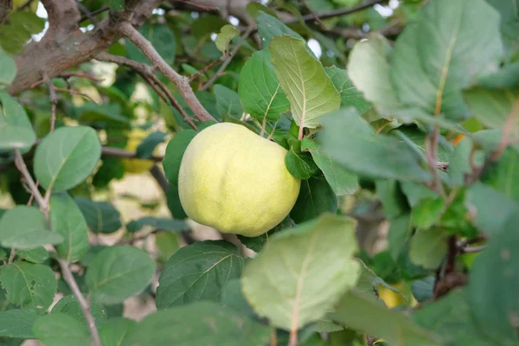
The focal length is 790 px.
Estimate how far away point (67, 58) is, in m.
0.706
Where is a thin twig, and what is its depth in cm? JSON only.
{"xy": [150, 80], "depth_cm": 70.2}
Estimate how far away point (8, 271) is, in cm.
55.5
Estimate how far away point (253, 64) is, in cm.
59.0
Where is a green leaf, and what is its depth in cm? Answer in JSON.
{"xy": [303, 272], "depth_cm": 38.8}
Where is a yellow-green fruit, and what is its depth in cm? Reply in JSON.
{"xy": [235, 181], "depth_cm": 53.8}
